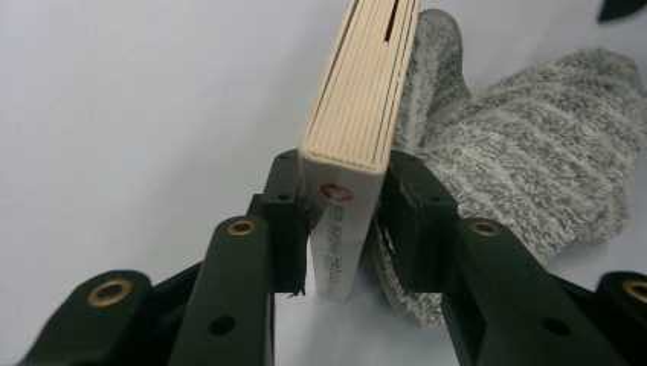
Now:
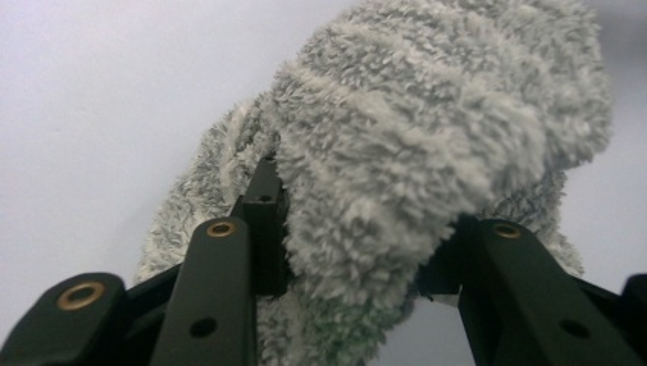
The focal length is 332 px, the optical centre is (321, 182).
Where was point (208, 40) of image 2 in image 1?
[150, 96]
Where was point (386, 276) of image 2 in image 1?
moved
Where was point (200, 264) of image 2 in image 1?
on the gripper
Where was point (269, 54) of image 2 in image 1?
[219, 107]
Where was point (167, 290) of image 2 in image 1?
on the gripper
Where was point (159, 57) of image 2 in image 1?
[94, 120]
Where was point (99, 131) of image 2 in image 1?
[21, 220]
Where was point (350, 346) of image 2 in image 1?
out of view
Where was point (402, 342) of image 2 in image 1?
out of view
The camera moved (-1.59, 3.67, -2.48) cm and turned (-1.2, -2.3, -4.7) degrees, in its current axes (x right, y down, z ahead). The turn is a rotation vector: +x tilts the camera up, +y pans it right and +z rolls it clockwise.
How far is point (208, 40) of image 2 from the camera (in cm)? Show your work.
Same point in image 1: (150, 96)
Lens distortion: small
Without the rotation = (150, 96) rotated by (1.2, 2.3, 4.7) degrees = (173, 77)
Parallax in y = 77 − 40 = 37 px
Pixels from centre = 77 − 182 = -105 px
Depth = (focal length × move down − pixels from centre × move ahead) ÷ parallax = (332 × 3.67 − (-105) × (-2.48)) ÷ 37 = (1218.44 − 260.4) ÷ 37 = 958.04 ÷ 37 = 25.9 cm
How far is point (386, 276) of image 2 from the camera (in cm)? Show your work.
Same point in image 1: it moved, so can't triangulate
Depth by eye ≈ 6.9 cm
